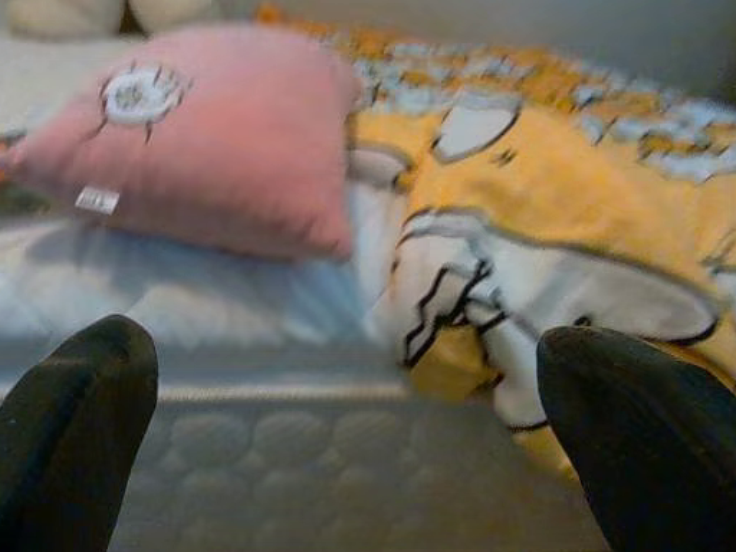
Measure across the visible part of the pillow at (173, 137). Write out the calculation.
Actual size ≈ 23.8 cm
Edge pixels: (33, 132), (343, 144)
Size in the image = √((343 - 33)² + (144 - 132)²) = 310 px
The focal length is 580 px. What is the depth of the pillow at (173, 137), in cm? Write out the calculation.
Distance from the camera = focal length × actual size / size in the image = 580 × 23.8 / 310 = 44.5 cm
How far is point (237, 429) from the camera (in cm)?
47.3
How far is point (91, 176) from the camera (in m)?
0.420
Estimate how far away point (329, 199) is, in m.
0.426
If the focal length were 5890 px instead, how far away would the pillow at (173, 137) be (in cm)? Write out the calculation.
Distance from the camera = focal length × actual size / size in the image = 5890 × 23.8 / 310 = 452.2 cm
